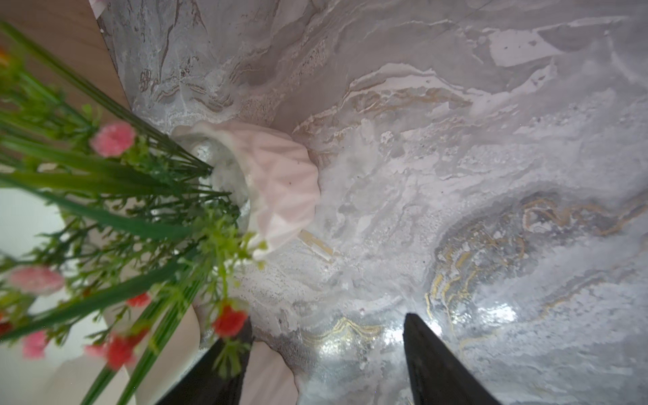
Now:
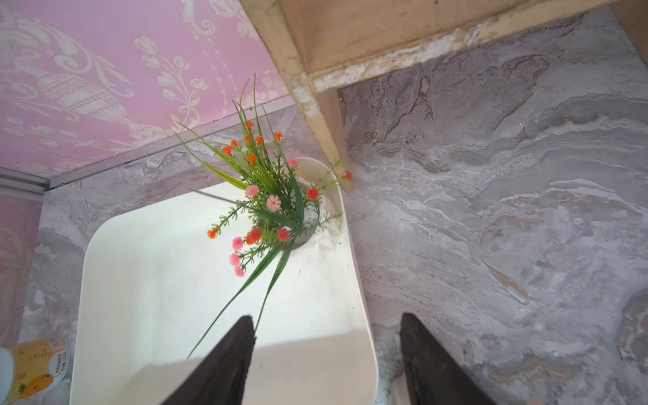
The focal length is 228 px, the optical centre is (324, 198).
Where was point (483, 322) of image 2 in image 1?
[293, 289]
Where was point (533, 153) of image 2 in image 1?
[325, 38]
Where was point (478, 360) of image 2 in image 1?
[292, 328]
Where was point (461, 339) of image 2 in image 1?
[275, 308]
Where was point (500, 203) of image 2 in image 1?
[293, 135]
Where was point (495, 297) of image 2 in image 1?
[301, 260]
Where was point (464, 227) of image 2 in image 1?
hidden
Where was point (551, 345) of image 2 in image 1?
[359, 303]
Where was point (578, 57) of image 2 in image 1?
out of view
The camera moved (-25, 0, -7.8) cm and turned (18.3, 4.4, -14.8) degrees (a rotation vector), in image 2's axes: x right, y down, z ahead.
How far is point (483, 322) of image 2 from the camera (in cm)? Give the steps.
In image 1: (293, 289)
Lens distortion: small, but non-square pixels can throw off triangulation
Estimated depth ~ 25.4 cm
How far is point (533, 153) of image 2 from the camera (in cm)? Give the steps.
In image 1: (325, 38)
Lens distortion: small, but non-square pixels can throw off triangulation
Estimated depth ~ 28.1 cm
